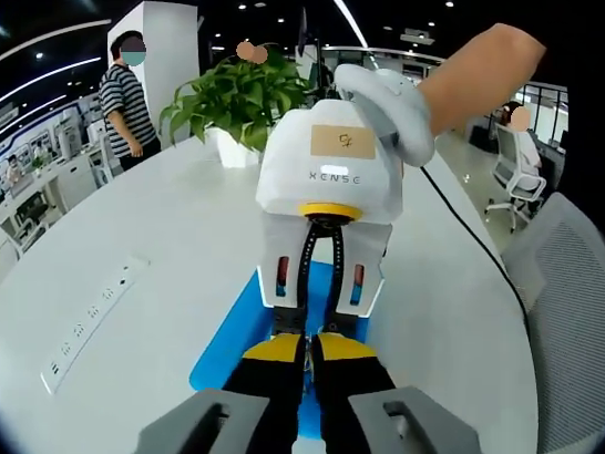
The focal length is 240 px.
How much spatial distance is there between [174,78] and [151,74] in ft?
1.317

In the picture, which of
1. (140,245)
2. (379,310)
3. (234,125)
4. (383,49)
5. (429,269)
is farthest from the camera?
(383,49)

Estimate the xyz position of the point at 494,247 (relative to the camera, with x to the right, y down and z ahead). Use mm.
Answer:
(347, 36, 317)

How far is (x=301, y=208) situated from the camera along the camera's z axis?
0.321 ft

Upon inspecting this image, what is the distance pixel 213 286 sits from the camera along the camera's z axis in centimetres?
28.8

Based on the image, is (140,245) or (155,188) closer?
(140,245)

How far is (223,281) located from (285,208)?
0.738ft

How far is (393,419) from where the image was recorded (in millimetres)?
43

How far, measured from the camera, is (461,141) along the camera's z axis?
3.961 metres

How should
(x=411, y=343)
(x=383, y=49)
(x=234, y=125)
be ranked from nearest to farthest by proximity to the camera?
(x=411, y=343), (x=234, y=125), (x=383, y=49)

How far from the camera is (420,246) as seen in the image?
0.336m

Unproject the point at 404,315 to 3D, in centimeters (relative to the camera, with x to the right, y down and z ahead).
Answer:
(11.9, 10.2, 24.0)

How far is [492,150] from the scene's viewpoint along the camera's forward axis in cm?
327.7

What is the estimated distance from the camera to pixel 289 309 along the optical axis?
0.148 m

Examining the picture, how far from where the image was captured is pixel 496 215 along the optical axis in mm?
1705

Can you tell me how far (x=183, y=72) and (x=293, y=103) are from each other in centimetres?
306.8

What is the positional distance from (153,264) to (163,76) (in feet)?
10.033

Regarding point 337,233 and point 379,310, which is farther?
point 379,310

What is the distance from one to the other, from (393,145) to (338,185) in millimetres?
38

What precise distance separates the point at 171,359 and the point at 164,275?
5.60 inches

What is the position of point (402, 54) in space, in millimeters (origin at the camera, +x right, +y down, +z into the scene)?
(2320, -4045, 3999)

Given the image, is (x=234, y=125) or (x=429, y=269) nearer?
(x=429, y=269)

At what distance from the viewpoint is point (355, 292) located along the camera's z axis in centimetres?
14.5
